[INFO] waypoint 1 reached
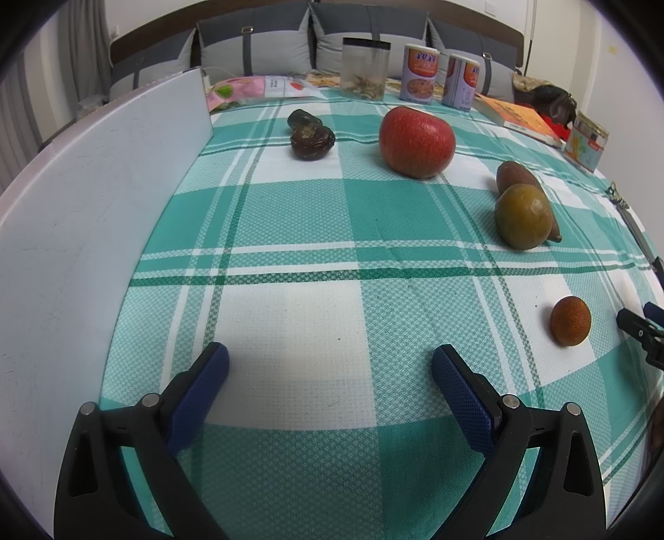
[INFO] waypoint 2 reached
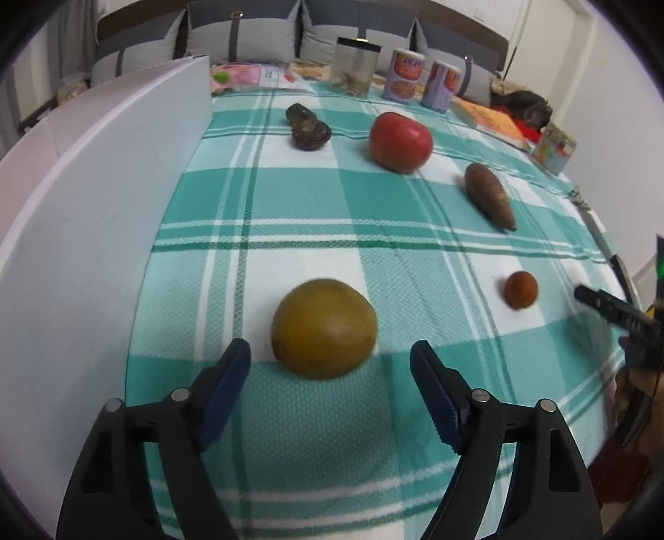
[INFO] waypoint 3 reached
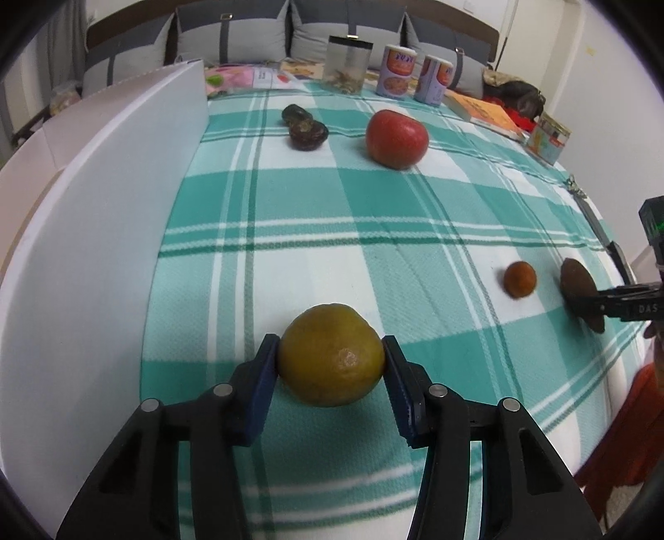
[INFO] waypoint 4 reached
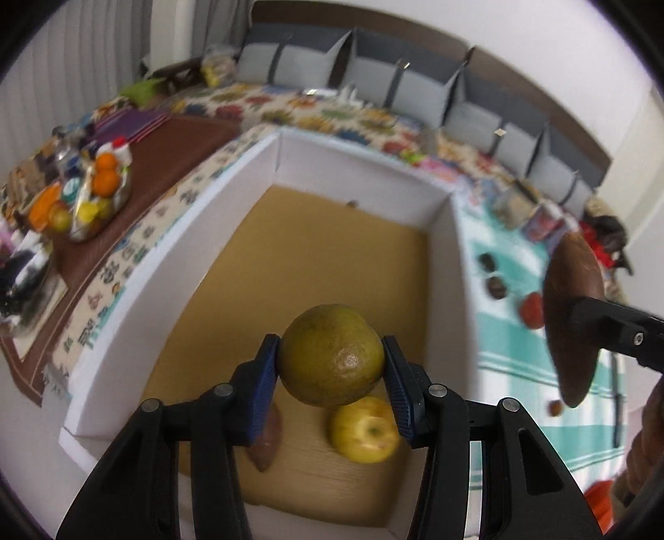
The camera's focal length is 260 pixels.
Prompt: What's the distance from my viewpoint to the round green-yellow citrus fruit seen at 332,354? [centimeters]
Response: Roughly 9.4 centimetres.

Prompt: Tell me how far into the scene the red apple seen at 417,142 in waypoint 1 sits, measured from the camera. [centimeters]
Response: Roughly 16.9 centimetres.

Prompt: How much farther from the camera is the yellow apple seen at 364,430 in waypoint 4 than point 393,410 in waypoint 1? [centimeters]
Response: 9.3 centimetres.

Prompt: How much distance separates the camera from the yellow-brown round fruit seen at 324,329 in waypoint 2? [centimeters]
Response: Roughly 10.3 centimetres.

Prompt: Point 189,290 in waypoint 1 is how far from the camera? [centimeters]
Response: Roughly 13.4 centimetres.

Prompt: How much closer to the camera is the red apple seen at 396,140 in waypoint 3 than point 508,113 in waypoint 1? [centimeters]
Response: 14.8 centimetres.

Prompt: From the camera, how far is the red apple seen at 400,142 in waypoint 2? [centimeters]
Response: Roughly 21.2 centimetres.

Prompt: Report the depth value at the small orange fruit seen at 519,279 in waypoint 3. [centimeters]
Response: Roughly 16.2 centimetres.

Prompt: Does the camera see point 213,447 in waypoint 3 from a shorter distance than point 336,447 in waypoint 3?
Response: Yes.

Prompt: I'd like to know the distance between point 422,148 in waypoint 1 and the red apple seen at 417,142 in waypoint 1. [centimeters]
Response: Roughly 0.6 centimetres.

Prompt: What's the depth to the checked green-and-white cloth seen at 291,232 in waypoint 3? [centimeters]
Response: Roughly 18.3 centimetres.

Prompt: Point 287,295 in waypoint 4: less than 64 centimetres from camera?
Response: Yes.

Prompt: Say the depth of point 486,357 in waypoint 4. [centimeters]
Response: Roughly 30.8 centimetres.

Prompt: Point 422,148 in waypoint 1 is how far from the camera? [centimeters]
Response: Roughly 17.1 centimetres.

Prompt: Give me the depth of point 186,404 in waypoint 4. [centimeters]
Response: Roughly 7.0 centimetres.

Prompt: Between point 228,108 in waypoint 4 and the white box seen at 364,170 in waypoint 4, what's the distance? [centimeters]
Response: Roughly 80.1 centimetres.

